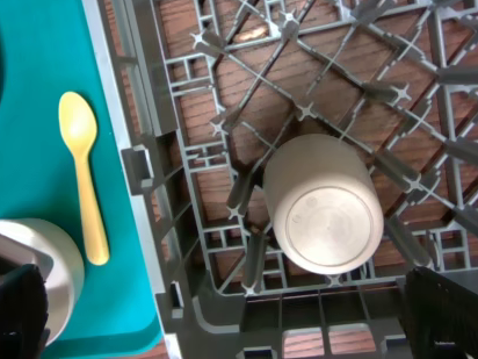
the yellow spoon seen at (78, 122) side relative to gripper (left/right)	Left
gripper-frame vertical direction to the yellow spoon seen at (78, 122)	Down
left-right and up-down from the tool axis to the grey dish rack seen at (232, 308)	Right 1 centimetre / down 18 centimetres
